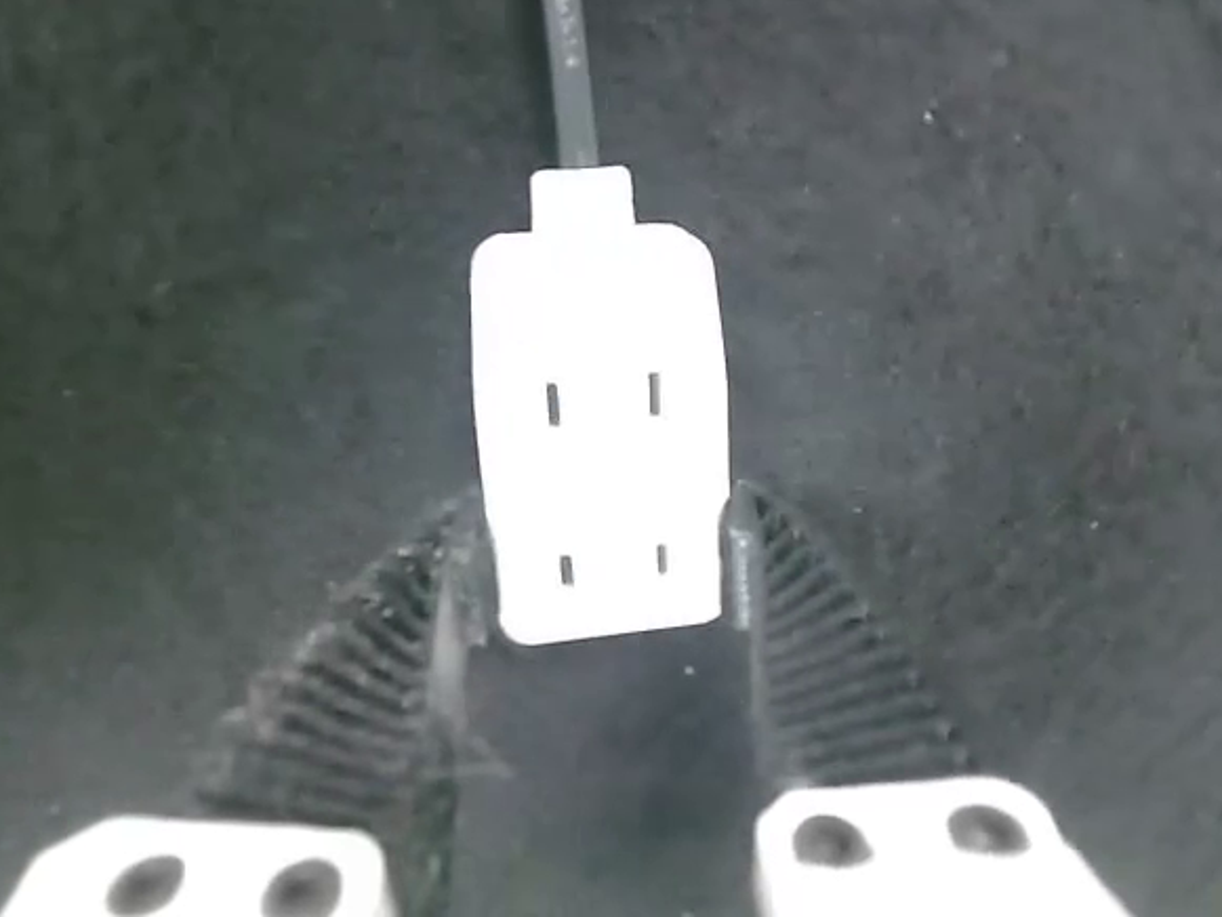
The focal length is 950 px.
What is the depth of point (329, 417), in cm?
12.4
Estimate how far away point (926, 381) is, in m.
0.14
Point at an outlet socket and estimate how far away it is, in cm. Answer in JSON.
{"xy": [594, 381], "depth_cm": 11.8}
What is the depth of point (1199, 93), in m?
0.13
